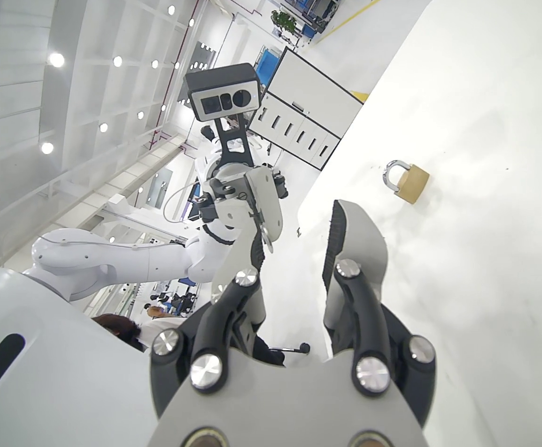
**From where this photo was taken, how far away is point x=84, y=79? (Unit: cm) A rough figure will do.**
Measured from the camera, point x=84, y=79 is 346 cm away.

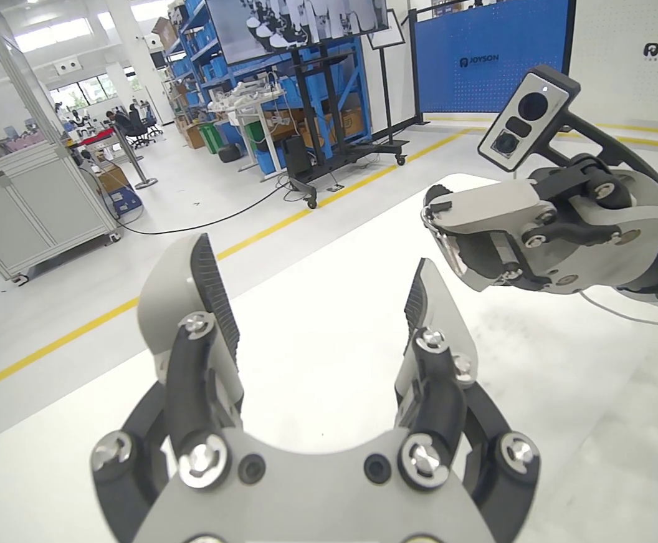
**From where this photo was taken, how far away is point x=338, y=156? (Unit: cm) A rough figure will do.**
Measured from the camera, point x=338, y=156 is 266 cm away.

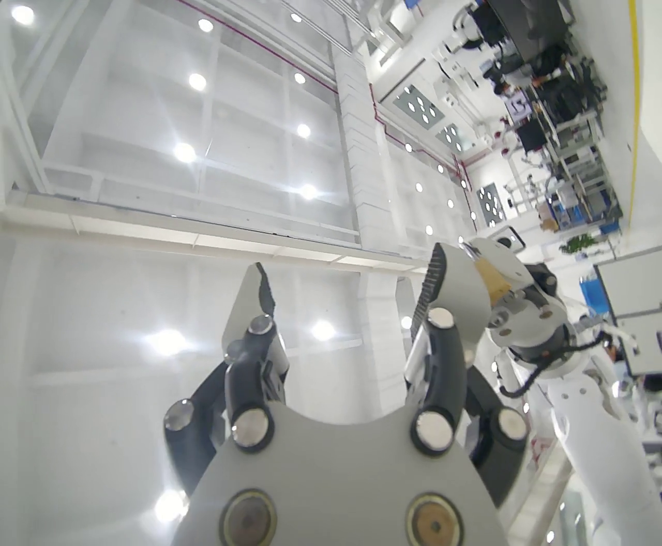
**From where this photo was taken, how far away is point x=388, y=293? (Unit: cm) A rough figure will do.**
Measured from the camera, point x=388, y=293 is 482 cm away.

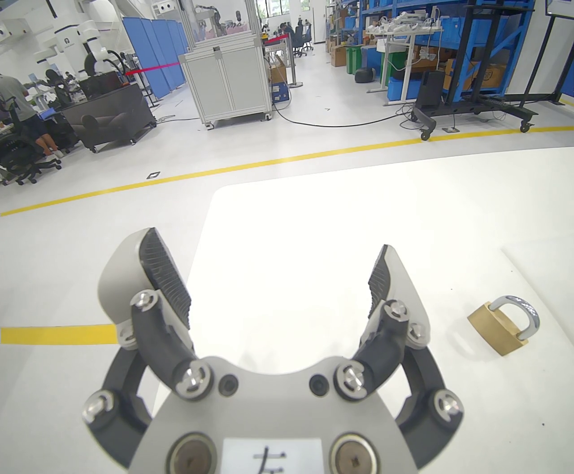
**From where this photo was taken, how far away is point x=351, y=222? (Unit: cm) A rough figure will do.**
Measured from the camera, point x=351, y=222 is 34 cm away.

